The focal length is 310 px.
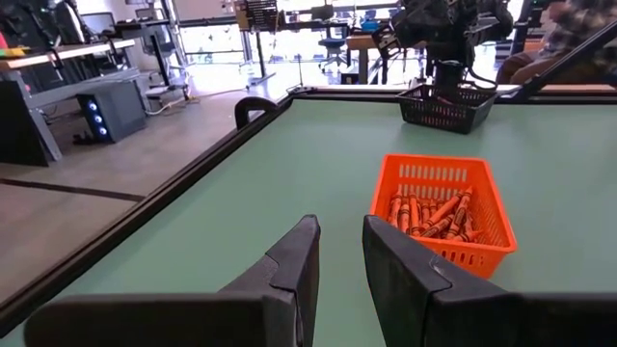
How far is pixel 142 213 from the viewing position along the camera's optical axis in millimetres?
393

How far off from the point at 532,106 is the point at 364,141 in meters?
0.40

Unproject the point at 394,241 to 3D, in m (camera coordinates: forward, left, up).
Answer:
(0.083, -0.022, -0.017)

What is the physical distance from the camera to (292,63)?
3387 millimetres

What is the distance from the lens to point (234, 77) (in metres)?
3.78

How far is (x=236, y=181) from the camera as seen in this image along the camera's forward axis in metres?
0.47

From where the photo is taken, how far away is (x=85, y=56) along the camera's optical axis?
294.6 cm

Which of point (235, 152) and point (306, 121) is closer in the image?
point (235, 152)

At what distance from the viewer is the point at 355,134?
59.4 cm

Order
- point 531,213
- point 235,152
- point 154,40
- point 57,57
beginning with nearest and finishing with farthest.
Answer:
point 531,213
point 235,152
point 57,57
point 154,40

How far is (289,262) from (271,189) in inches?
14.68

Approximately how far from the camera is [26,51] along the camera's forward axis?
2587 millimetres

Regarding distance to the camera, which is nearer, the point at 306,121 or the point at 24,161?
the point at 306,121

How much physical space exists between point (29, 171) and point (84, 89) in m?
0.81

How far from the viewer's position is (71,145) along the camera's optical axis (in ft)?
9.57

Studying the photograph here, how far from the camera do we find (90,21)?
3.01 metres

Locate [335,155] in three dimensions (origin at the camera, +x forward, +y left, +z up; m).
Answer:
(0.521, -0.041, 0.034)

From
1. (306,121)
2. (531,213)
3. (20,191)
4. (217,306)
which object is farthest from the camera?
(20,191)

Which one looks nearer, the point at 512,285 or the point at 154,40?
the point at 512,285

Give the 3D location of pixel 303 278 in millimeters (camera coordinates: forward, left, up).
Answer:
(65, 2, -21)

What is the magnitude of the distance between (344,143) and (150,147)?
259.8cm

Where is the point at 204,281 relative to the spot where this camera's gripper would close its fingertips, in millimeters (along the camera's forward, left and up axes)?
(186, 111, -82)

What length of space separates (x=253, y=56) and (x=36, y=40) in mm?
1926

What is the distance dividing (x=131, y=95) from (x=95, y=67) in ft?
1.63

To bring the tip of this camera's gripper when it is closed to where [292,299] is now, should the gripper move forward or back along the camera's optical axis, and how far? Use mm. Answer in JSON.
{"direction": "back", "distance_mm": 54}

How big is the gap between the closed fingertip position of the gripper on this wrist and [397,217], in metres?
0.25

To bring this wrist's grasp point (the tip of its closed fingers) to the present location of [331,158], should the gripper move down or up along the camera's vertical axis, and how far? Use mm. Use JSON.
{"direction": "up", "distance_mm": 47}
